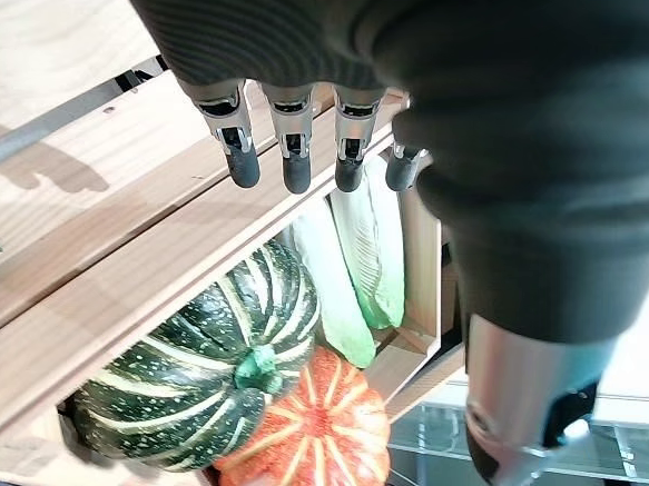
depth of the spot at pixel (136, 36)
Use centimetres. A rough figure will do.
23 cm.
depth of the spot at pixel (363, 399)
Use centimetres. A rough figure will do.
40 cm.
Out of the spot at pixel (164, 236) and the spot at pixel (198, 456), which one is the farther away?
The spot at pixel (198, 456).
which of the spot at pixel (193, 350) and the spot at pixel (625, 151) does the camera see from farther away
The spot at pixel (193, 350).
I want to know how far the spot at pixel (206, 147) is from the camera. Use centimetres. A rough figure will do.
26 cm.
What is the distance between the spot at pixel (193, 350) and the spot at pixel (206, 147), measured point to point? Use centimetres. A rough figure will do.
14 cm.
